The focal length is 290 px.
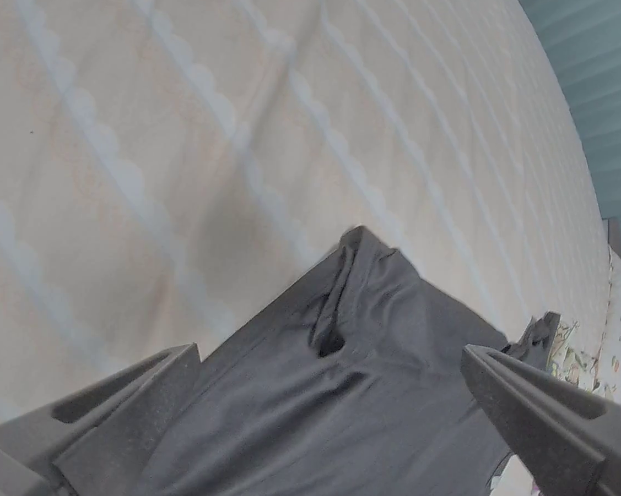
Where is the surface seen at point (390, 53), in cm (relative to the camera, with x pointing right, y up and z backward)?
(8.5, 20.8, -25.7)

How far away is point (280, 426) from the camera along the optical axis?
0.617 ft

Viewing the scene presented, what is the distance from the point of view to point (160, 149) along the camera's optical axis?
15.8 centimetres

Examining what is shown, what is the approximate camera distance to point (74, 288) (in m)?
0.136

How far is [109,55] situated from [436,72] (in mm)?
341

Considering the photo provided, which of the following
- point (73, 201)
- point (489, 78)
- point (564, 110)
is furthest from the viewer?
point (564, 110)

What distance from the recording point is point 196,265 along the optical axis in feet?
0.556

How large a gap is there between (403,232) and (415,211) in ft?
0.089

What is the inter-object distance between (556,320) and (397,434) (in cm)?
42.3

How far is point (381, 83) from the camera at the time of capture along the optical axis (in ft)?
0.810

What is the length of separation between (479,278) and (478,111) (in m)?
0.236

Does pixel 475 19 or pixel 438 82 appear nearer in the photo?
pixel 438 82

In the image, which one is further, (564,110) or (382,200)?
(564,110)

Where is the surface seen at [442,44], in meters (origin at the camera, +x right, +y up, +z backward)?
(0.181, 0.277, -0.310)

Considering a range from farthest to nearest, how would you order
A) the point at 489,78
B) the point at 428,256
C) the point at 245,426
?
1. the point at 489,78
2. the point at 428,256
3. the point at 245,426

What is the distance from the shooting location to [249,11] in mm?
182

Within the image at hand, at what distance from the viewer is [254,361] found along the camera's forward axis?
180mm

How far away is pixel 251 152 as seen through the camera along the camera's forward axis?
18.5cm

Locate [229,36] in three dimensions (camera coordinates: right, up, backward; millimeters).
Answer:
(-64, 157, -176)

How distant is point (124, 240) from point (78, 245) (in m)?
0.027

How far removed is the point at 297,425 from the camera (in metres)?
0.194

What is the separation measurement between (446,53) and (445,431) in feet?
1.576

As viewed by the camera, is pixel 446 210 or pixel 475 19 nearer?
pixel 446 210
